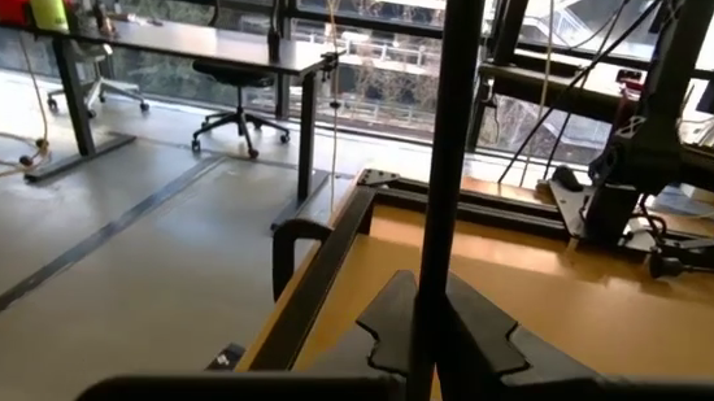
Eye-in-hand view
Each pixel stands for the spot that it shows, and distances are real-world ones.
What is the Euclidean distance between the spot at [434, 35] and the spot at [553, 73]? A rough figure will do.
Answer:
2.24 meters
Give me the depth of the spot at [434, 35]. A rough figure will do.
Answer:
3.09 meters
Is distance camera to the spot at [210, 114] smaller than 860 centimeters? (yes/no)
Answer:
yes
